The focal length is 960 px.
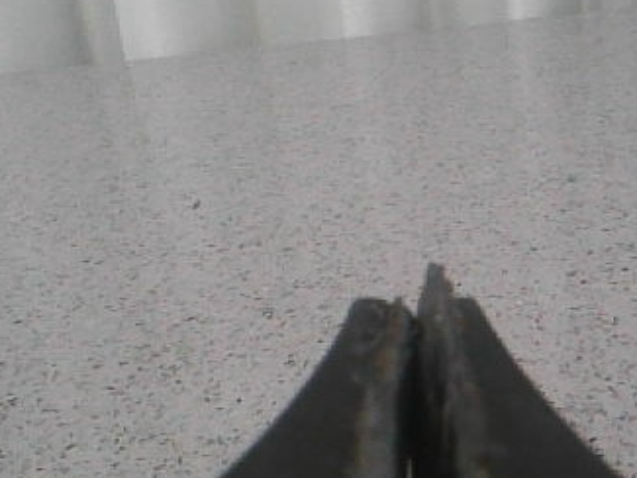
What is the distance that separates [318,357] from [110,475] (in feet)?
0.24

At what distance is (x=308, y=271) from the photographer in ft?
1.25

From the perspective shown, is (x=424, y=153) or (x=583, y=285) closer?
(x=583, y=285)

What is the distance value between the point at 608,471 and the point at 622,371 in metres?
0.22

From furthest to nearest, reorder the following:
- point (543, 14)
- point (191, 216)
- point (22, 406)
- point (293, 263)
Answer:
point (543, 14) → point (191, 216) → point (293, 263) → point (22, 406)

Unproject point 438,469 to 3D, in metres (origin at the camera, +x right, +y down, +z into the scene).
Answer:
(0.012, 0.022, 0.094)

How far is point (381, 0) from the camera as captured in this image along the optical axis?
2.438ft

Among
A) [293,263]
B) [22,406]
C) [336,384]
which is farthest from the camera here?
[293,263]

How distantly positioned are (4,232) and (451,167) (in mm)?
210

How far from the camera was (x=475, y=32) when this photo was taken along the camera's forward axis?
715 millimetres

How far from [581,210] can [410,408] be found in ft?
1.01

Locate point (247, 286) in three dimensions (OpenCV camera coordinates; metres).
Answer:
(-0.027, 0.018, 0.376)

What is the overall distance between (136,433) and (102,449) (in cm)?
1.0

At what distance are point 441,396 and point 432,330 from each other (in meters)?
0.01

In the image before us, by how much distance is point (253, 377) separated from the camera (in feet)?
1.04

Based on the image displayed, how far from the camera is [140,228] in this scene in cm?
44.8

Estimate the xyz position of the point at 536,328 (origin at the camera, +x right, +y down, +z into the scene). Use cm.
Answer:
(7.2, 3.0, 31.8)

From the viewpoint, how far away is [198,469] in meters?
0.28

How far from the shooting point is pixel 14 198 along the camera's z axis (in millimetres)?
508

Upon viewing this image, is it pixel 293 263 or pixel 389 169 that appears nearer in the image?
pixel 293 263

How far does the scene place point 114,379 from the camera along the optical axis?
0.33 m

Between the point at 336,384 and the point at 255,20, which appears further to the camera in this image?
the point at 255,20

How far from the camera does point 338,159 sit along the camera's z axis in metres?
0.49
